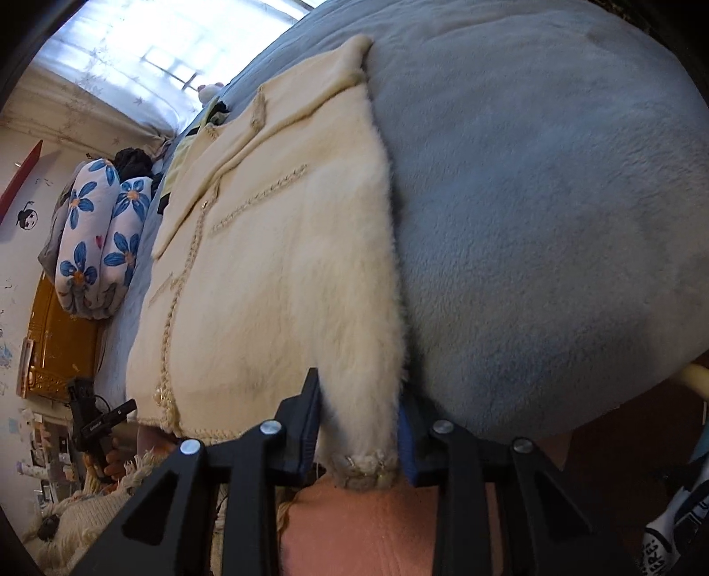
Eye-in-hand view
<question>distance from camera to the spot at column 174, row 125, in centimetres?</question>
<answer>107.1 centimeters</answer>
<question>which one closer to camera, the spot at column 344, row 197 or the spot at column 480, row 376?</question>
<answer>the spot at column 480, row 376</answer>
<question>I'd like the distance from the camera to the spot at column 237, row 458. I need it in centimetres.</question>
<answer>6.2 centimeters</answer>
<question>ok so the spot at column 363, row 140 and the spot at column 454, row 118, which one is further away from the camera in this shot</question>
<answer>the spot at column 363, row 140</answer>
<question>Distance, the spot at column 480, row 376 to the spot at column 237, row 458, in centimetres?</question>
<answer>8.4 centimeters</answer>
<question>Camera distance of the spot at column 402, row 338, in centimetres?</question>
<answer>10.6 centimeters</answer>
<question>If you stretched a string from the spot at column 344, row 197 straight to the spot at column 454, row 118, how long would it be, in centimetres?</question>
<answer>9.2 centimeters</answer>
<question>Distance, the spot at column 402, row 338 to the spot at column 174, row 125, in centimetres?</question>
<answer>181.8 centimeters</answer>
